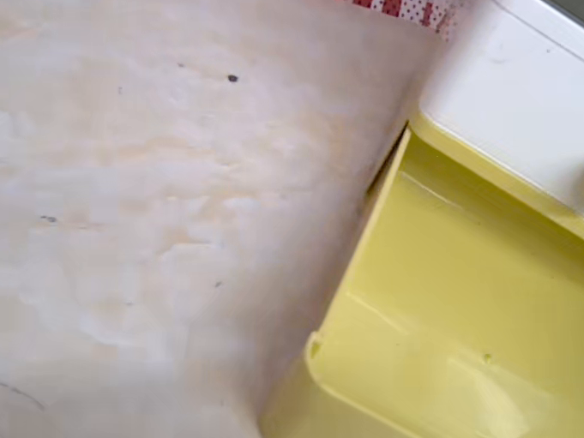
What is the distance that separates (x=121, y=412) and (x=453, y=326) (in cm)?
17.3

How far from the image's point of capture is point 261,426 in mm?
236

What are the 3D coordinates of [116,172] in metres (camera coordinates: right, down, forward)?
(-0.085, -0.020, 0.298)

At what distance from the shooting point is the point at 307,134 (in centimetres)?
37.2

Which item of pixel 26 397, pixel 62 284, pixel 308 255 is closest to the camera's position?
pixel 26 397

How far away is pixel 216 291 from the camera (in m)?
0.273

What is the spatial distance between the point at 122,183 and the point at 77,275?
56 millimetres

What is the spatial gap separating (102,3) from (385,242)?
0.736 ft

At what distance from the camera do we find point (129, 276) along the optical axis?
0.863ft

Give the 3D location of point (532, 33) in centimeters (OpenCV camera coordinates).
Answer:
(10.4, -7.3, 24.4)

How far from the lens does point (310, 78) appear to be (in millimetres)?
412

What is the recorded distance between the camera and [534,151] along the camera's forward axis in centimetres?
27.2

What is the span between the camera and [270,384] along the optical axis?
252mm

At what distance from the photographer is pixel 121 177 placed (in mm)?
297

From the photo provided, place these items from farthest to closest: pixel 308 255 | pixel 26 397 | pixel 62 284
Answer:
pixel 308 255
pixel 62 284
pixel 26 397

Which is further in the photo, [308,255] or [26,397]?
[308,255]

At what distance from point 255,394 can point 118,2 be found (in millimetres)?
259

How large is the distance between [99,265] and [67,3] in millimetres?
181

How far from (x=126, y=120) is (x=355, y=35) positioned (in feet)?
0.735

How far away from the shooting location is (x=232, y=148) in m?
0.338

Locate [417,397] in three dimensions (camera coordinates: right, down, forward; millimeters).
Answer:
(61, 81, 269)
